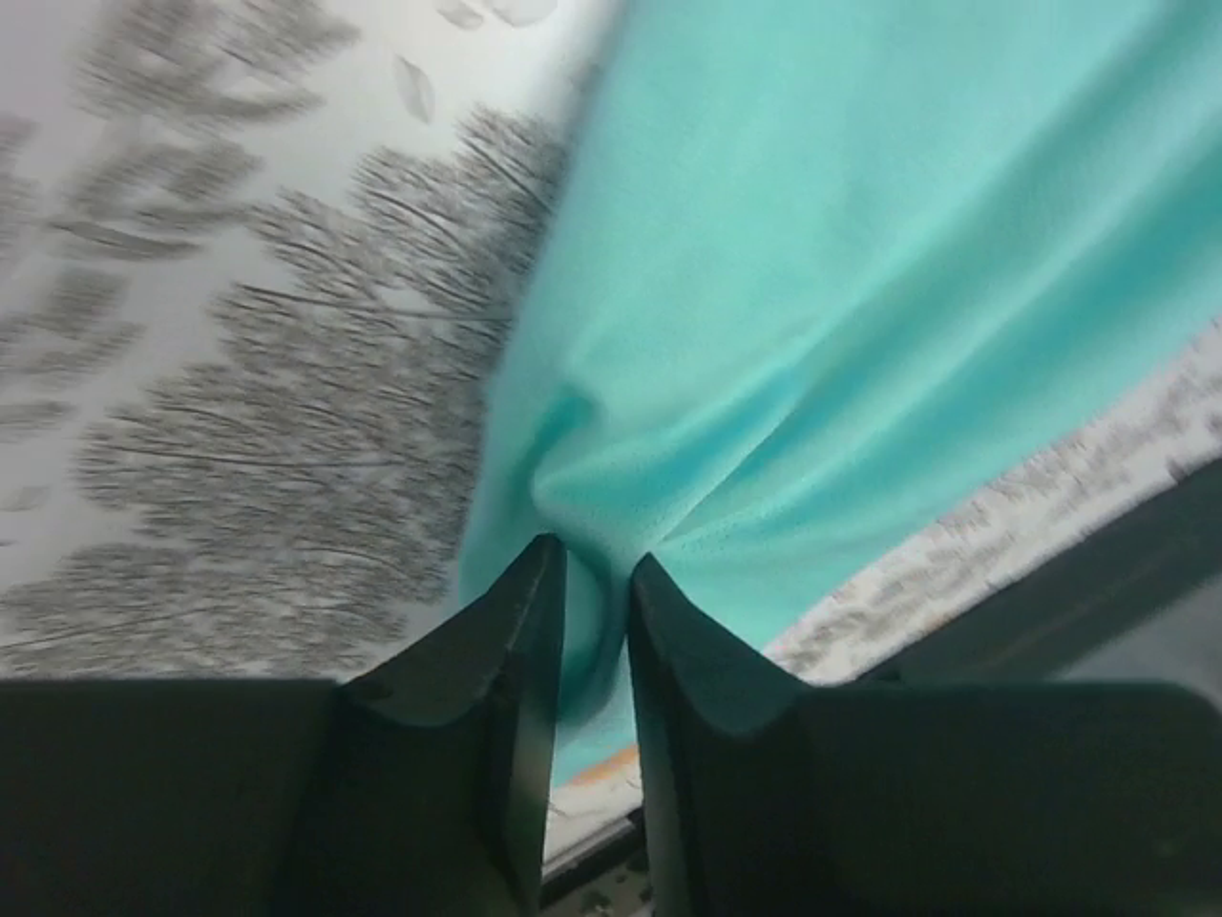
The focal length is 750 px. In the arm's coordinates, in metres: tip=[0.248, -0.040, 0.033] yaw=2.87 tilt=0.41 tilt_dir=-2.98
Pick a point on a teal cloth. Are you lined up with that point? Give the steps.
Teal cloth: pixel (860, 287)
Spot straight below the gripper: (589, 555)
Gap right in the image: about 0.066 m
Gap up in the image: about 0.039 m
Image right, in the arm's axes = (cos(yaw), sin(yaw)) = (cos(2.87), sin(2.87)) = (-0.963, 0.268)
Image up, in the arm's axes = (-sin(yaw), cos(yaw)) = (-0.268, -0.963)
Move = gap right * image right + gap up * image up = 0.066 * (-0.963, 0.268) + 0.039 * (-0.268, -0.963) = (-0.074, -0.020) m
Target = tip + move = (0.248, -0.040) + (-0.074, -0.020) = (0.174, -0.060) m
Length of the move = sqrt((-0.074)^2 + (-0.020)^2) = 0.077 m
Lined up (within 0.02 m)? 0.077 >= 0.02, so no
